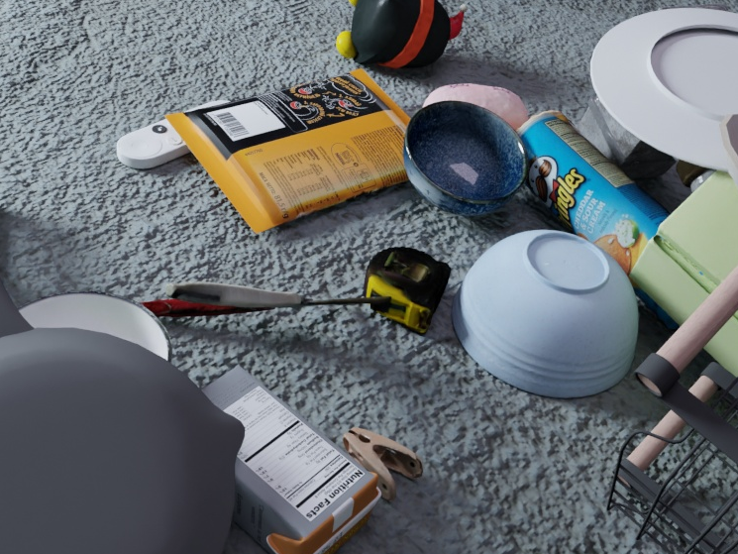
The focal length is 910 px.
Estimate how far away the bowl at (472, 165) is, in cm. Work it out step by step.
Edges: (402, 156), (526, 156)
Physical size across the line of sight ≈ 11.1 cm
Size in pixels = 526 - 402 = 124 px
Depth = focal length · physical size / size in pixels = 910 · 11.1 / 124 = 81.5 cm
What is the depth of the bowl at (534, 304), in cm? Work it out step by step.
Edges: (452, 313), (638, 313)
Physical size across the line of sight ≈ 14.6 cm
Size in pixels = 638 - 452 = 186 px
Depth = focal length · physical size / size in pixels = 910 · 14.6 / 186 = 71.4 cm
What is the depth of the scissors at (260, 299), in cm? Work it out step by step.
Edges: (144, 302), (390, 302)
Physical size across the line of sight ≈ 17.2 cm
Size in pixels = 390 - 144 = 246 px
Depth = focal length · physical size / size in pixels = 910 · 17.2 / 246 = 63.6 cm
